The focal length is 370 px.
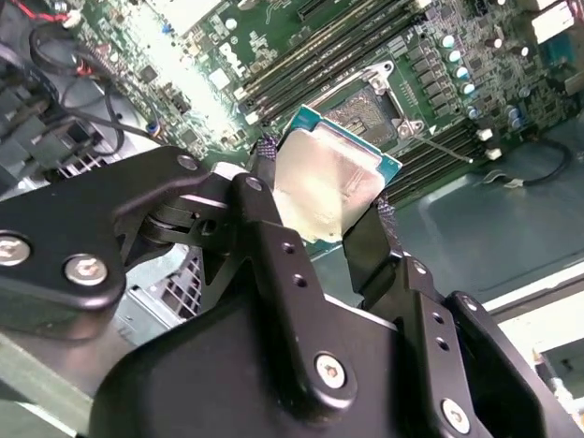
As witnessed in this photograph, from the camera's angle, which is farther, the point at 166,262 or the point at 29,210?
the point at 166,262

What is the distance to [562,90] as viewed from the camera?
0.282 meters

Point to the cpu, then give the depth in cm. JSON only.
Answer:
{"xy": [330, 182], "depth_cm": 14.3}

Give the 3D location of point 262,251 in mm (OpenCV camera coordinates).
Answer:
(-7, 7, 82)

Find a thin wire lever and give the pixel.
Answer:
[442, 149]

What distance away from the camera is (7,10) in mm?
260

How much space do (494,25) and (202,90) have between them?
0.228 metres

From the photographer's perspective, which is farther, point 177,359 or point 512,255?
point 512,255

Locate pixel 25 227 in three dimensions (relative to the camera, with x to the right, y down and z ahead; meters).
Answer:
(-0.045, 0.002, 0.062)

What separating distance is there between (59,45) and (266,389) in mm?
330

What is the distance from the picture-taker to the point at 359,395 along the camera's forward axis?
6.9cm

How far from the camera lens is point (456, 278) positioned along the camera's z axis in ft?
0.827

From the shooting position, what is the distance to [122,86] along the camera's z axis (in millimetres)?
303

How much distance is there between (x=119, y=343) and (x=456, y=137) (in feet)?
1.027

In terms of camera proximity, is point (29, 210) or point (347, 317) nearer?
point (29, 210)

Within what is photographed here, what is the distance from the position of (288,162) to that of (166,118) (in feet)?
0.705

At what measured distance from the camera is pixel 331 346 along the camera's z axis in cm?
6.7

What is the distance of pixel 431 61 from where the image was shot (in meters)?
0.284

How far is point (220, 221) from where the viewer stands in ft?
0.345
